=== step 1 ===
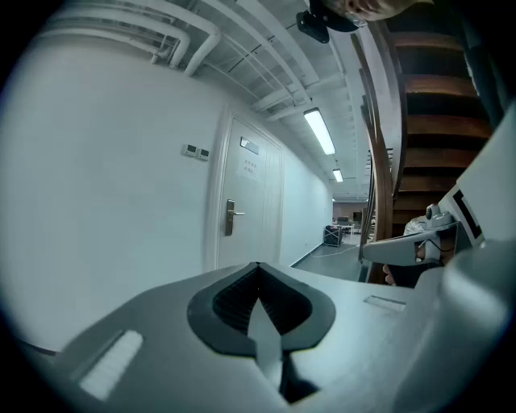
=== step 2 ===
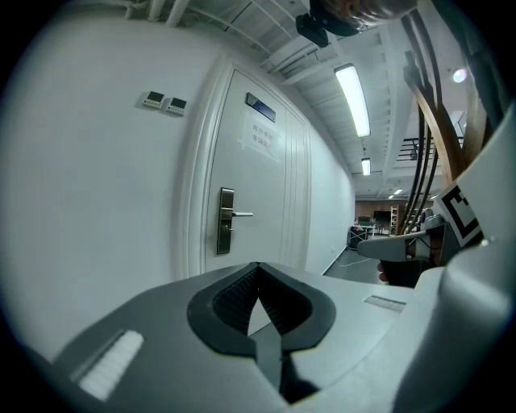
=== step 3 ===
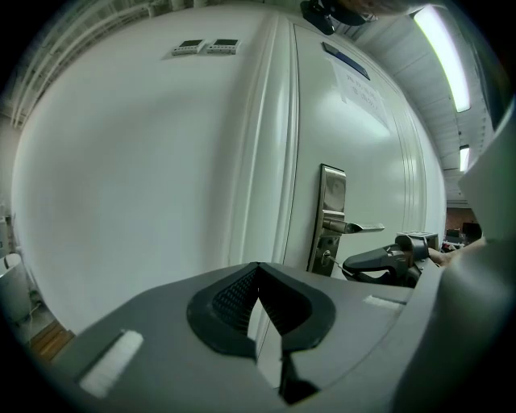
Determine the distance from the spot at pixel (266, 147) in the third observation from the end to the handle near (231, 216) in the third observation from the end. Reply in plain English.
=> Straight-line distance, the spot at pixel (266, 147) in the third observation from the end to the handle near (231, 216) in the third observation from the end: 1.01 m.
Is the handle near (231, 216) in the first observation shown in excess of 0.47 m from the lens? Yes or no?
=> yes
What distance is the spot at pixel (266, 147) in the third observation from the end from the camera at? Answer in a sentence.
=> The distance from the camera to the spot at pixel (266, 147) in the third observation from the end is 1.49 m.
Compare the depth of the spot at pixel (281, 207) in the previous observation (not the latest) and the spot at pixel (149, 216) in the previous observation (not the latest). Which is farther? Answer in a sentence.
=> Ranking the spot at pixel (281, 207) in the previous observation (not the latest) and the spot at pixel (149, 216) in the previous observation (not the latest) by depth, the farther comes out as the spot at pixel (281, 207) in the previous observation (not the latest).
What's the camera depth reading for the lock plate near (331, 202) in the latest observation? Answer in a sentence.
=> The camera depth at the lock plate near (331, 202) in the latest observation is 0.23 m.
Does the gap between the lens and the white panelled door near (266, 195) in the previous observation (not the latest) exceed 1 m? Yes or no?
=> no
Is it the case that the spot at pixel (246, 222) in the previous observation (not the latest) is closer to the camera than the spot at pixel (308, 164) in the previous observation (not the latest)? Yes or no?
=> yes
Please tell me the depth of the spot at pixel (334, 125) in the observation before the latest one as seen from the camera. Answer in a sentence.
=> The spot at pixel (334, 125) in the observation before the latest one appears at a camera distance of 1.67 m.
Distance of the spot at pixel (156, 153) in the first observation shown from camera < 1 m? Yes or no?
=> yes
